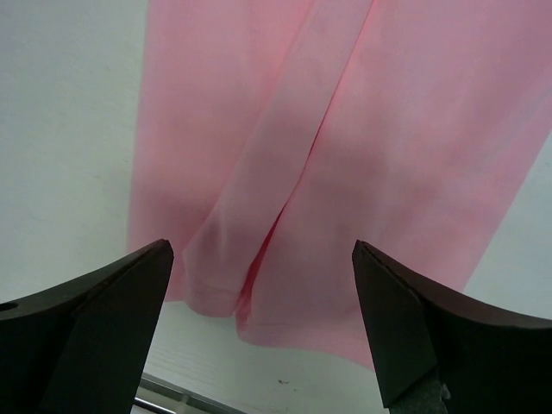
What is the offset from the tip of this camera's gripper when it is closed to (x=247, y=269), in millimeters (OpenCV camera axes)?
(-11, 18, 55)

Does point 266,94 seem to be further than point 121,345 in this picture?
Yes

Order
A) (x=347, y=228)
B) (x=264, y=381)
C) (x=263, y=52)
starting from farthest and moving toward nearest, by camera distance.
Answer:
1. (x=264, y=381)
2. (x=347, y=228)
3. (x=263, y=52)

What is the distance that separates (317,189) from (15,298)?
0.747 feet

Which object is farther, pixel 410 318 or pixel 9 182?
pixel 9 182

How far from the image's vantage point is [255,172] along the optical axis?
0.604 feet

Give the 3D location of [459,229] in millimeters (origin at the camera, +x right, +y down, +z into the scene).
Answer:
(104, 10, 191)

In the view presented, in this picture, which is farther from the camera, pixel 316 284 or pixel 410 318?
pixel 316 284

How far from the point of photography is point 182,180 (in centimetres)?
19.6

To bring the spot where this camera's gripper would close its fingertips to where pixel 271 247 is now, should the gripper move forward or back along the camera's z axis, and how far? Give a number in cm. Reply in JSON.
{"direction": "forward", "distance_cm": 5.1}

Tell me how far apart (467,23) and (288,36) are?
0.084 m

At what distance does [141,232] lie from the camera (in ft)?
0.690

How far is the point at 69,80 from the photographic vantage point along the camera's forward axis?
181 millimetres

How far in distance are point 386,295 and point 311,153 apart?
3.78 inches

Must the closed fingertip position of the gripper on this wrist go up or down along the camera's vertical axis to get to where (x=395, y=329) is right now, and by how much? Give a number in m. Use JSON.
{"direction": "down", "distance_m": 0.018}

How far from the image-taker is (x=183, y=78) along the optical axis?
0.576ft

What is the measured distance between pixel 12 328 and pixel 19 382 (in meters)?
0.012

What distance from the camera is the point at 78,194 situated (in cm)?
20.5

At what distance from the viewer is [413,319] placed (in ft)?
0.287

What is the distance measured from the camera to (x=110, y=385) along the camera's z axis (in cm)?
9.6

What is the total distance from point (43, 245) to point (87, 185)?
58 mm

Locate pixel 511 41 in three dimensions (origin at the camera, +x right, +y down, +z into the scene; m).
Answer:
(0.111, -0.080, 0.157)

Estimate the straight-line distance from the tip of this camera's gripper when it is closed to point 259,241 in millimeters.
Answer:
49

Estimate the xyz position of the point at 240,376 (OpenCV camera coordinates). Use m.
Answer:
(-0.026, 0.121, 0.247)

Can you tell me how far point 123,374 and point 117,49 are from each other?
0.155 m

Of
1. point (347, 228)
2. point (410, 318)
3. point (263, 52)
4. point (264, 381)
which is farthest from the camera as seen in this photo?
point (264, 381)

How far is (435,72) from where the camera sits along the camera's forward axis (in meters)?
0.164
